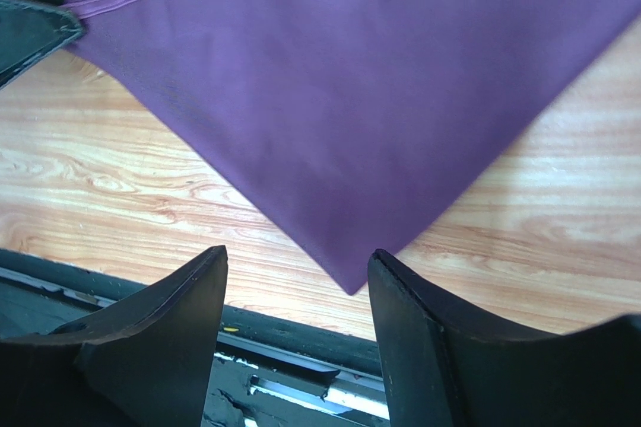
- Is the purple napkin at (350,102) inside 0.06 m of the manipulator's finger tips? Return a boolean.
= False
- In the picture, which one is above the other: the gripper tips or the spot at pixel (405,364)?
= The gripper tips
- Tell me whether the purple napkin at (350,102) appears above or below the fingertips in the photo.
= Above
